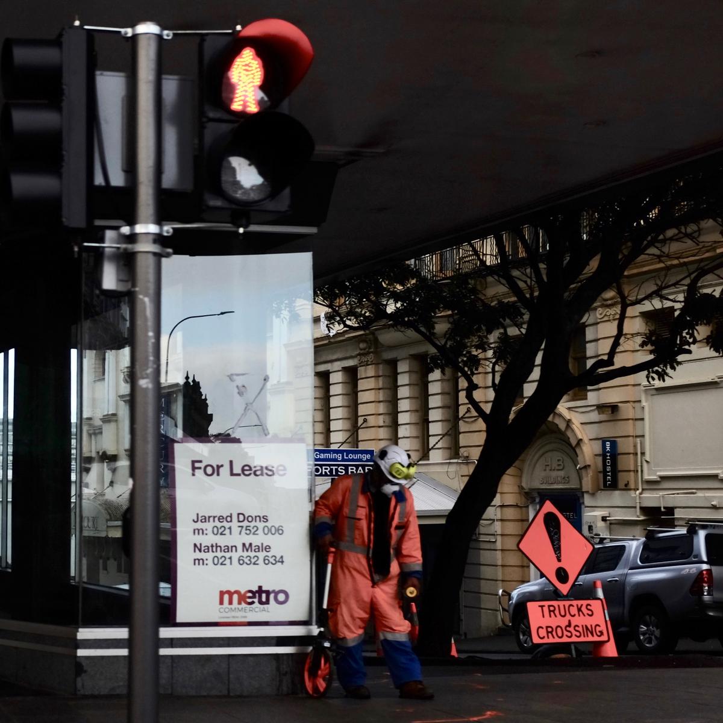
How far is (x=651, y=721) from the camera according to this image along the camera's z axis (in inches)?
291

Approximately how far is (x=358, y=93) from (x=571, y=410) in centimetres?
2176

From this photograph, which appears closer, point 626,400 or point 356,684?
point 356,684

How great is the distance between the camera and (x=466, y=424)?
32.8 m

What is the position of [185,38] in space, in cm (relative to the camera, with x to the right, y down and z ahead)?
(-98, -180, 723)

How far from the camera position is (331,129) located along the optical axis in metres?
9.01

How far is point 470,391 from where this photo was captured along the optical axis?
1925 cm

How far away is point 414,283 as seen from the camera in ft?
68.5

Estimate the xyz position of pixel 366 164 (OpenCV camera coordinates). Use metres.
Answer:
(0.04, -1.51, 9.92)

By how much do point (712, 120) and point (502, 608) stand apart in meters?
18.7

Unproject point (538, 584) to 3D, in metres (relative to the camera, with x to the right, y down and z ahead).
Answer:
(2.92, 3.68, 21.42)

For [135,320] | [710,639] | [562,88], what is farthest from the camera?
[710,639]

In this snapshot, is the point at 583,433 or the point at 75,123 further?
the point at 583,433

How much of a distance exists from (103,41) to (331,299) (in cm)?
1352

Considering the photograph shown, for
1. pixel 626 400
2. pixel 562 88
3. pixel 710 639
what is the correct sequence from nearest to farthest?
pixel 562 88 < pixel 710 639 < pixel 626 400

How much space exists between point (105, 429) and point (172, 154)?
501cm

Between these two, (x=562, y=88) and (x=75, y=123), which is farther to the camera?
(x=562, y=88)

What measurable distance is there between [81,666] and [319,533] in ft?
5.75

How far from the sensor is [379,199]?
36.3 feet

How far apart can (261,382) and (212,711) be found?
2337mm

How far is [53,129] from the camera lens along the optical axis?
3889 mm

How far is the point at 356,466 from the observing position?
1537 centimetres

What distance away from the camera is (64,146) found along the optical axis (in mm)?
3928
